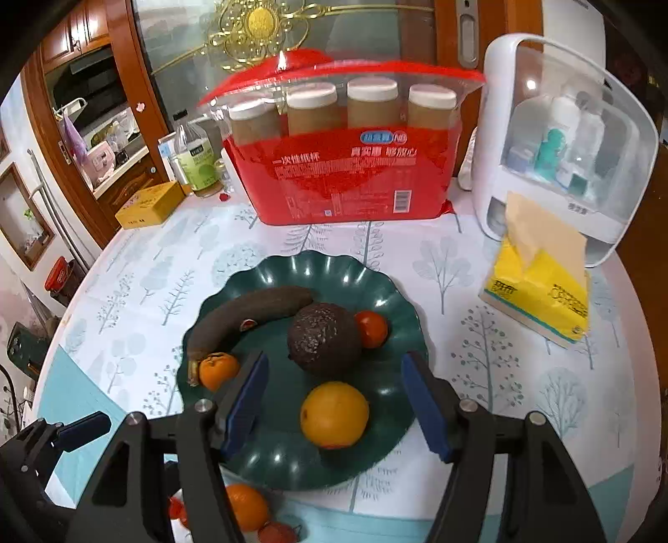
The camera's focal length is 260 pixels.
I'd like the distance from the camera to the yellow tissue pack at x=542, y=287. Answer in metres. 0.189
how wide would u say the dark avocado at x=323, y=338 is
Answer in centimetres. 6.1
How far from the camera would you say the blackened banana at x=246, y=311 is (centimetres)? 24.0
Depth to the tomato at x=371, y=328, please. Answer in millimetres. 218
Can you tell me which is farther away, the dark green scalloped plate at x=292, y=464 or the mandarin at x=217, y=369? mandarin
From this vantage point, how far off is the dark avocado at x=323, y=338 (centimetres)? 18.6
